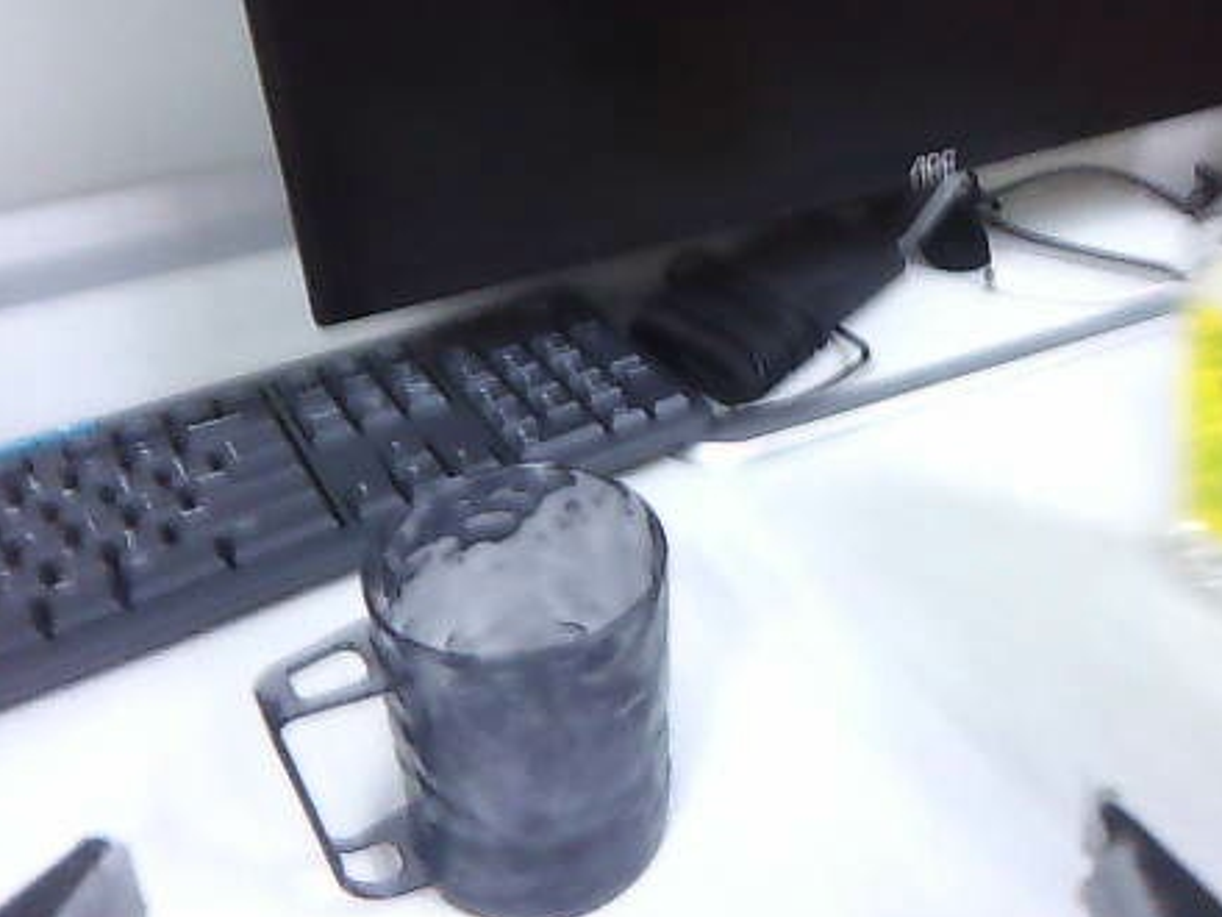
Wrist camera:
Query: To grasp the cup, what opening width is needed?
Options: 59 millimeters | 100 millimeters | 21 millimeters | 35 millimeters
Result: 100 millimeters
